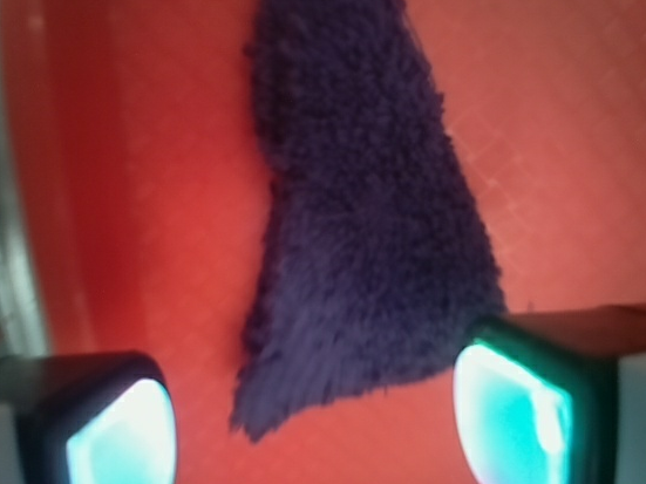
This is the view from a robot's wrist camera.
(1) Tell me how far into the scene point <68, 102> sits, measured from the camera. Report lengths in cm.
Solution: Estimated at 8.4 cm.
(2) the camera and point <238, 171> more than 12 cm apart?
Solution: No
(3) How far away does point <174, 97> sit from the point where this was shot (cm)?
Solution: Its depth is about 8.6 cm.
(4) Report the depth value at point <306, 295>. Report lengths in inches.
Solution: Maybe 3.4 in.
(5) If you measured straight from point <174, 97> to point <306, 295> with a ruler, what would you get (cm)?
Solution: Just about 5.4 cm.
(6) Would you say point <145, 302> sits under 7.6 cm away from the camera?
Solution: No
